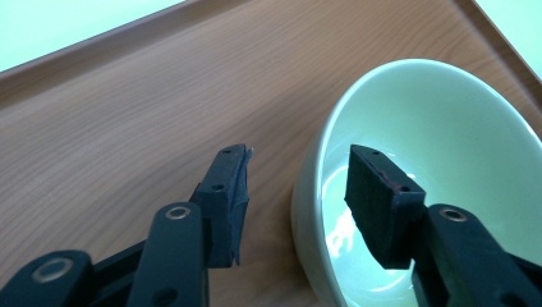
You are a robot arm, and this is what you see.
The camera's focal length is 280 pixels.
Input: What depth would a depth sensor at the camera report for the bowl at (448, 159)? Roughly is fine.
Output: 147mm
Input: Estimate the camera's range to the surface at (440, 172). Roughly is fine.
Output: 152mm
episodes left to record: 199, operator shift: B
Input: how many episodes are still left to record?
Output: There are 199 episodes left to record.
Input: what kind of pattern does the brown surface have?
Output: It has a wood grain pattern of fine streaks.
Input: Can you tell how far the surface at (275, 76) is from the camera? Roughly is fine.
Output: 166mm
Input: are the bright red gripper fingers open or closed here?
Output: Open, but they're black, not red.
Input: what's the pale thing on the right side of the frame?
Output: It's a smooth, pale bowl with a glossy inside.
